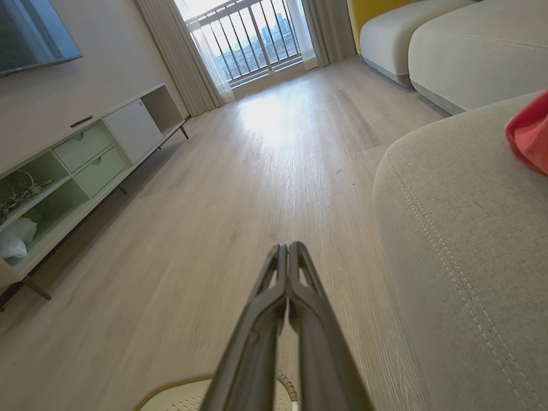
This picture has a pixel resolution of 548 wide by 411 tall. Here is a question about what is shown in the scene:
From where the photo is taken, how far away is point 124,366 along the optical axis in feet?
2.471

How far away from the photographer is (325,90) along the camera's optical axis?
7.592 feet

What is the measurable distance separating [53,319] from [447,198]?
4.394ft

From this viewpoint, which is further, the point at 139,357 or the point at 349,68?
the point at 349,68

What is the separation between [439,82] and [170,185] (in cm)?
152.1

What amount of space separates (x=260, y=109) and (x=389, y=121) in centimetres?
145.6

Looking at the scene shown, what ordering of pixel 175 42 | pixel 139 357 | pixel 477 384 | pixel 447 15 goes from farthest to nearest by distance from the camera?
1. pixel 175 42
2. pixel 447 15
3. pixel 139 357
4. pixel 477 384

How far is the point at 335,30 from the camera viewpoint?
10.141 feet

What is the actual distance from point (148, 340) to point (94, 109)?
1929 mm

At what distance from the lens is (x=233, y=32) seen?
10.842 ft

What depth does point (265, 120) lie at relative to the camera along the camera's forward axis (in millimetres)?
2240

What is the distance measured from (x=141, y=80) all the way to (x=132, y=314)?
255.4 cm

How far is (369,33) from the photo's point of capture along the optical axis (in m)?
2.015

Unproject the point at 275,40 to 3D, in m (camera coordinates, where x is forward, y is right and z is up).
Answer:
(3.363, 0.024, 1.966)

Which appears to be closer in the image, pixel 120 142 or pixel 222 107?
pixel 120 142

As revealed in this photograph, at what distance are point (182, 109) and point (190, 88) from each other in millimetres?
277

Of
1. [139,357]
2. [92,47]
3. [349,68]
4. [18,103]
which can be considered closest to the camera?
[139,357]

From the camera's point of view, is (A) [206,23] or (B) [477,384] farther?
(A) [206,23]

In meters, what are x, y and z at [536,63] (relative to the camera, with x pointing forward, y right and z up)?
(0.600, 0.595, 0.322)

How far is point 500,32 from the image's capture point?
0.746 m

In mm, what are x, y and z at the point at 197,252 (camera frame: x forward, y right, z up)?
(1066, -285, -175)

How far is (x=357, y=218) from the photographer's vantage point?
0.874 m

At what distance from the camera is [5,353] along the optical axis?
3.329 ft
